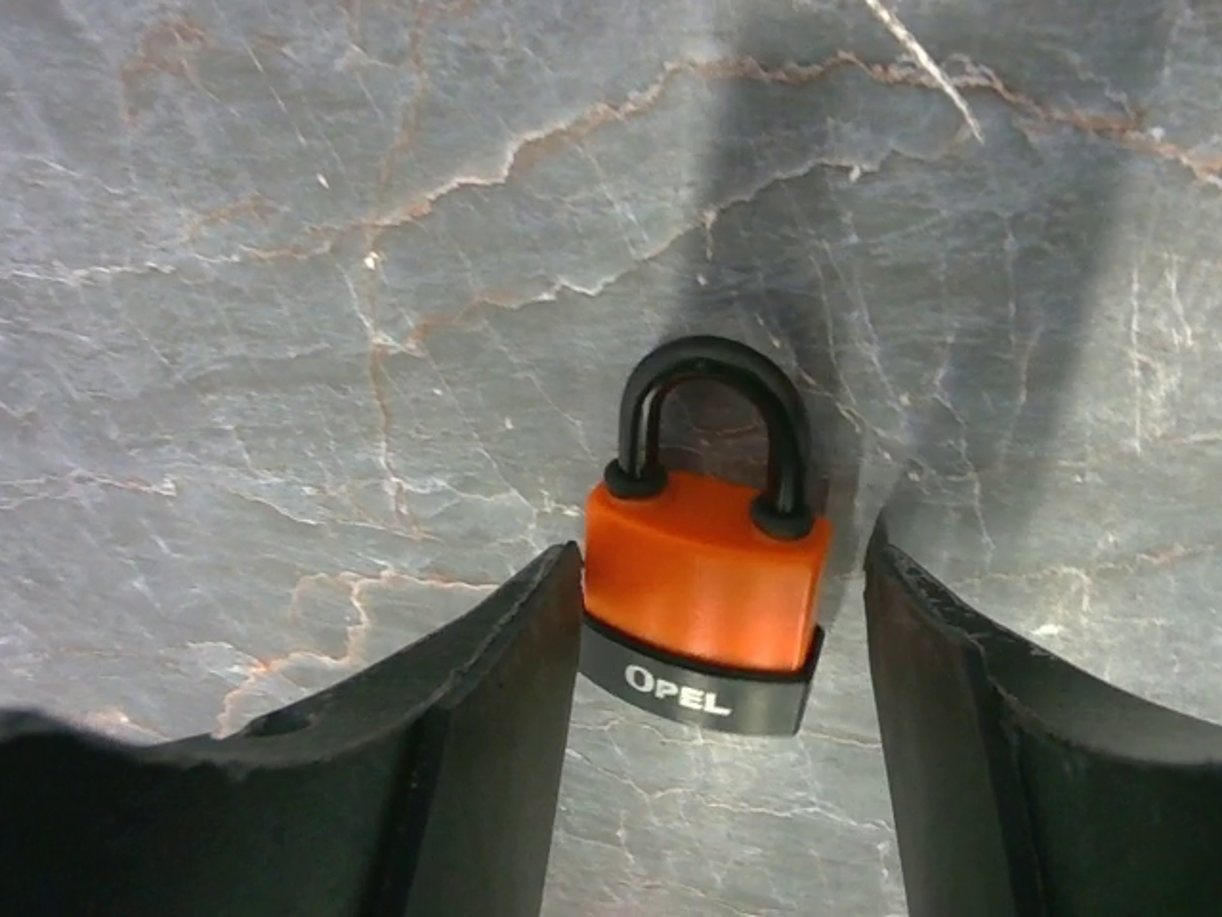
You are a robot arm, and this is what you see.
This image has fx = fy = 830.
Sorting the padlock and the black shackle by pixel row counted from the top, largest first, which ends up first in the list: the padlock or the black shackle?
the padlock
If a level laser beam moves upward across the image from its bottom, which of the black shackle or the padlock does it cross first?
the padlock
